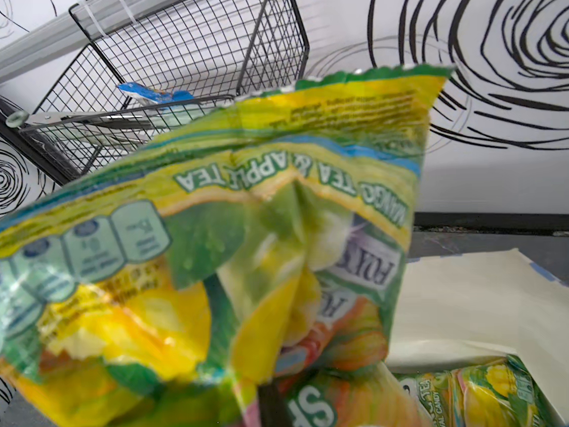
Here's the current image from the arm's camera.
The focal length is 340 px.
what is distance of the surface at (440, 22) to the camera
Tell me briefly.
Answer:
Maybe 34.8 centimetres.
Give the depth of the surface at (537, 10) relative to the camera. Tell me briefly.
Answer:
Its depth is about 32.8 centimetres.
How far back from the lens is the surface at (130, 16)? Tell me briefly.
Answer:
Maybe 33.9 centimetres.
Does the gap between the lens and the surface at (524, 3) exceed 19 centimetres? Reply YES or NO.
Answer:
YES
